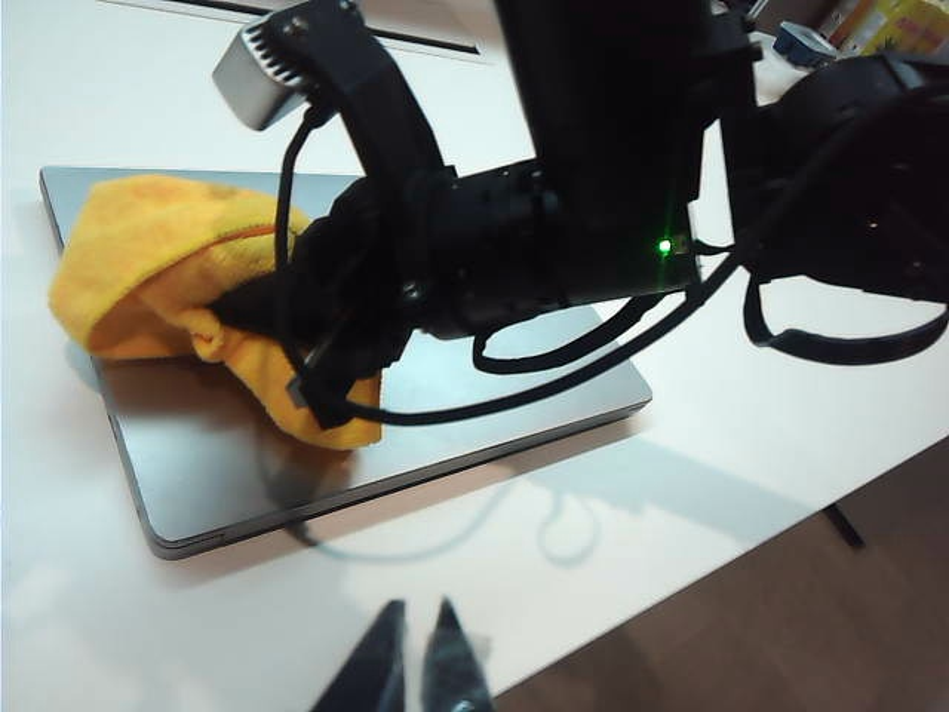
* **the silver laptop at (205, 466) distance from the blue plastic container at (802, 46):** 1067 mm
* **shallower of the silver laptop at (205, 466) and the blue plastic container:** the silver laptop
